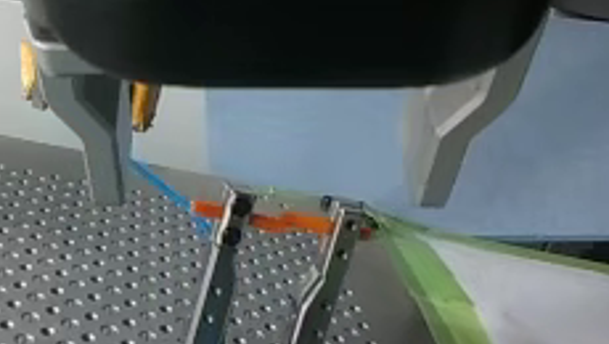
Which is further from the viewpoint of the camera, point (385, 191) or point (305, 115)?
point (305, 115)

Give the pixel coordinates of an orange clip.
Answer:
(281, 223)

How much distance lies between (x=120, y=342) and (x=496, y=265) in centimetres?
34.8

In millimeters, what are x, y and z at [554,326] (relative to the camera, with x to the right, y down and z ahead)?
(168, 105, 574)

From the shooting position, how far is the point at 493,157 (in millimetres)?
833

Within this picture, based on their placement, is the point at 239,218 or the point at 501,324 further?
the point at 501,324

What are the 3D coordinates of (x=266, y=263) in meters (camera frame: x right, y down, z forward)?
(-0.025, 0.060, 0.531)

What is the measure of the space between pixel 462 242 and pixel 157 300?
1.071 feet

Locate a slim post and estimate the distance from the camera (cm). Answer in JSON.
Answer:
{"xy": [210, 326], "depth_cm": 17.8}

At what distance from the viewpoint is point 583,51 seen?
1071 millimetres

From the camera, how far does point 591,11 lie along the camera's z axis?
4.090 feet

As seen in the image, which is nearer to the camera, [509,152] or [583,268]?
[583,268]

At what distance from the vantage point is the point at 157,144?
103.2 cm

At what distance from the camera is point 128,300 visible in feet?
1.438

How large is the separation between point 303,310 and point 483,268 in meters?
0.475

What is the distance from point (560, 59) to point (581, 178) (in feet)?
0.899

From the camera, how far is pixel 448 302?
55.5 centimetres

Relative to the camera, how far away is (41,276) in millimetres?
436

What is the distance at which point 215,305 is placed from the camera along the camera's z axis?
17.6cm
